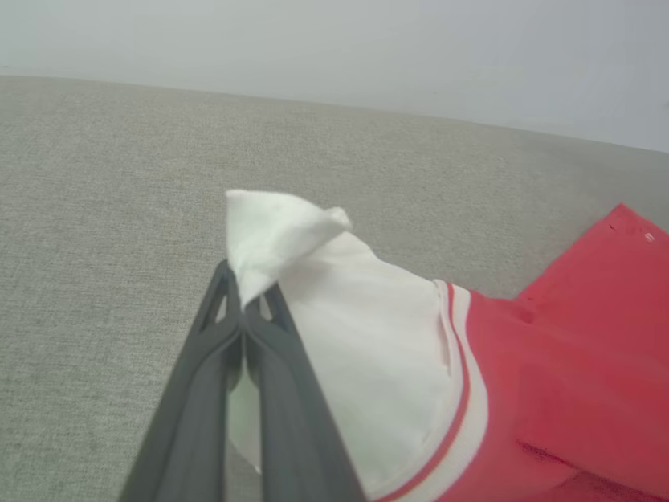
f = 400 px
straight-line distance the surface at <523, 247> to the surface at <56, 418> = 31.5 centimeters
the surface at <162, 59> depth value = 54.8 centimeters
which farther the surface at <523, 247> vs the surface at <269, 370> = the surface at <523, 247>
camera depth of the surface at <56, 418> = 15.6 centimeters
the surface at <26, 263>-to-surface at <662, 191> depth gap = 26.1 centimeters
